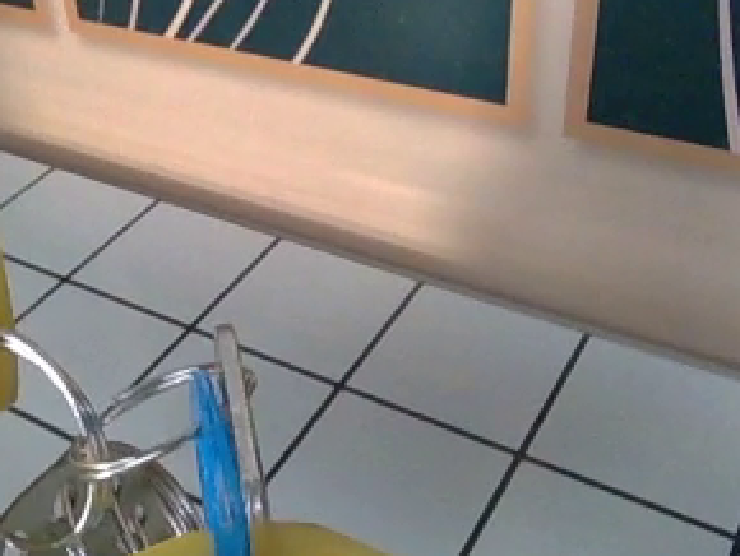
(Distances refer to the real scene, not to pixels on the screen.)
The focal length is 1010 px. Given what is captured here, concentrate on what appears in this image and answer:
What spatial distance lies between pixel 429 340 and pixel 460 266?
0.07m

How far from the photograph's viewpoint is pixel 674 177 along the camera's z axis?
53.1 centimetres

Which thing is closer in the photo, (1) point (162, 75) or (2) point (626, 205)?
(2) point (626, 205)

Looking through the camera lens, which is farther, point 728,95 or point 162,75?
point 162,75

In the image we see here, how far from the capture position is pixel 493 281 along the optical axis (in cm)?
61.9

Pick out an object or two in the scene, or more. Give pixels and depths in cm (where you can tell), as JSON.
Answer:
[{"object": "keyring", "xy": [39, 373]}, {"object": "blue-headed keys", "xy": [230, 488], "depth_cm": 7.9}]

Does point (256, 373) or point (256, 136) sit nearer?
point (256, 373)

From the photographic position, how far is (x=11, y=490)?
49.2cm

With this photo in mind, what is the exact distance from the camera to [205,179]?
0.70 meters

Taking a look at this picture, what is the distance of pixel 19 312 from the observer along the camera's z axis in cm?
59.9

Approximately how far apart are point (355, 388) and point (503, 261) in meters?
0.13

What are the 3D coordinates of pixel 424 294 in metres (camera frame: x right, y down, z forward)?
(0.031, 0.009, 0.605)

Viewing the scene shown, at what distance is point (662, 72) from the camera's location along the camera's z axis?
50.3cm

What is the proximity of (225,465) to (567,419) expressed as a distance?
466mm

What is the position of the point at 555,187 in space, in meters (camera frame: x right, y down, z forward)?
(0.099, -0.050, 0.567)

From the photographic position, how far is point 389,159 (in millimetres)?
610

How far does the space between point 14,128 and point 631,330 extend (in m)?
0.48

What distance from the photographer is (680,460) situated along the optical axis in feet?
1.66
